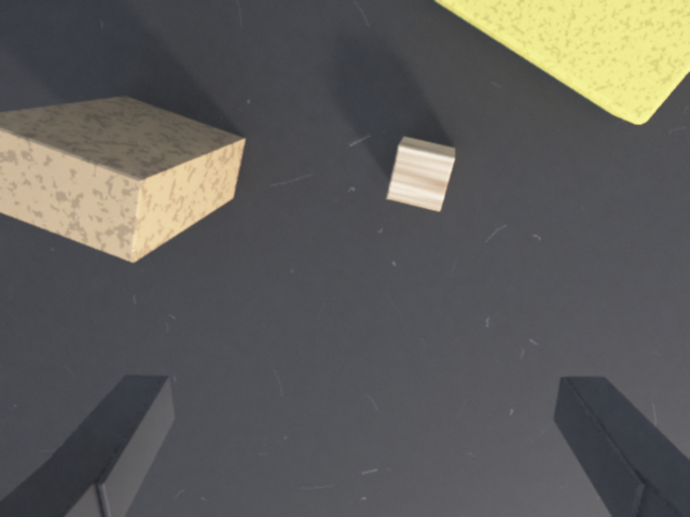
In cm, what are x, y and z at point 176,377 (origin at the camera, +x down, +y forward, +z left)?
(7.9, 33.0, 11.2)

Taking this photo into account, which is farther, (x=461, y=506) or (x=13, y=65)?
(x=461, y=506)

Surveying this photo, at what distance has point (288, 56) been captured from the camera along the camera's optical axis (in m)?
0.237

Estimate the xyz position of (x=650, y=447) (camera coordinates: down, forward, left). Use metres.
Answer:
(0.028, 0.075, -0.046)

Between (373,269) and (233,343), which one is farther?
(233,343)

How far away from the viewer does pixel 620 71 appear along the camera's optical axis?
181mm

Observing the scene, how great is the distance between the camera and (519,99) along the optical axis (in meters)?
0.224

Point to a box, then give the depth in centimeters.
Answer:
(114, 171), 17.4 centimeters

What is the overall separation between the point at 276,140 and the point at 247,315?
4.22 inches

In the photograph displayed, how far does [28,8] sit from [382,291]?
0.772 ft

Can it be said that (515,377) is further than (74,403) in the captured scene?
No

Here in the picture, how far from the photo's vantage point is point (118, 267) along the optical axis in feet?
1.002

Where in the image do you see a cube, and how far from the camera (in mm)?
(421, 173), 220 mm

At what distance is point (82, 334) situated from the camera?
33.3 cm

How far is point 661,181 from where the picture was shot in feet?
0.736

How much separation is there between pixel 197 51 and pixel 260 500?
29.9 centimetres

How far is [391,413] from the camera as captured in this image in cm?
30.4

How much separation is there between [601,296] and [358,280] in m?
0.124

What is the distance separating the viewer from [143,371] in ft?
1.094
